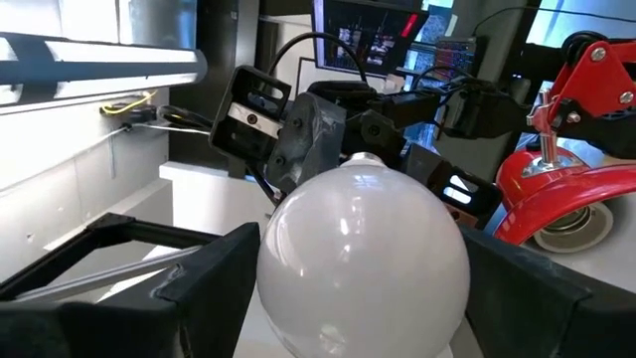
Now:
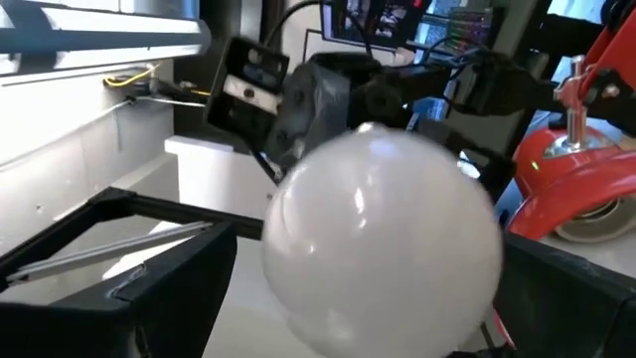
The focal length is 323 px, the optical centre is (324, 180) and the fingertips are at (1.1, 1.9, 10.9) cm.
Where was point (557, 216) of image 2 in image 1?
[533, 225]
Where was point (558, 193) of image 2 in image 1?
[534, 205]
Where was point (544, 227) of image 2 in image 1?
[521, 234]
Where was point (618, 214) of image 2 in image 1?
[591, 226]
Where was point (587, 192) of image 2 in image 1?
[558, 203]
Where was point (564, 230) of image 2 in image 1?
[544, 241]
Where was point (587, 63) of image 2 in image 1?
[553, 93]
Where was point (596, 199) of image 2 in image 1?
[565, 209]
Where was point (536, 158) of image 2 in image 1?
[515, 177]
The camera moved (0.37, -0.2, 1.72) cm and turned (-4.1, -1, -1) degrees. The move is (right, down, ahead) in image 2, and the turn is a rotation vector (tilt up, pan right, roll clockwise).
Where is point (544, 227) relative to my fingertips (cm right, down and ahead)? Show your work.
Match in image 1: (521, 234)
Lens distortion: small
With the camera's turn undone = (521, 234) rotated by (4.1, 1, 1) degrees = (526, 214)
Parallax in x = 526 − 544 = -18 px
Pixels from centre = 526 − 324 = 202 px
Depth = (focal length × move right − pixels from centre × move ahead) / parallax = (323 × 0.37 − 202 × 1.72) / (-18) = (119.51 − 347.44) / (-18) = -227.93 / (-18) = 12.7 cm
Right of the camera = (x − centre x) × depth / focal length = (544 − 324) × 12.7 / 323 = 8.7 cm
Down from the camera = (y − centre y) × depth / focal length = (227 − 180) × 12.7 / 323 = 1.8 cm
From the fingertips = (right, down, depth) − fingertips = (8.7, 1.8, 12.7) − (1.1, 1.9, 10.9) = (7.6, -0.1, 1.8) cm
Between the fingers? no
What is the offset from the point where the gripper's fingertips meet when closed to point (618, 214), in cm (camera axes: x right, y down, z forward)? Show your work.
Match in image 1: (591, 226)
Lens distortion: small
With the camera's turn undone = (591, 226) rotated by (4.1, 1, 1) degrees = (598, 208)
Parallax in x = 598 − 618 = -20 px
Pixels from centre = 598 − 324 = 274 px
Depth = (focal length × move right − pixels from centre × move ahead) / parallax = (323 × 0.37 − 274 × 1.72) / (-20) = (119.51 − 471.28) / (-20) = -351.77 / (-20) = 17.6 cm
Right of the camera ≈ 16.3 cm
Down from the camera ≈ 1.9 cm
From the fingertips = (right, down, depth) − fingertips = (16.3, 1.9, 17.6) − (1.1, 1.9, 10.9) = (15.2, 0.0, 6.7) cm
Between the fingers? no
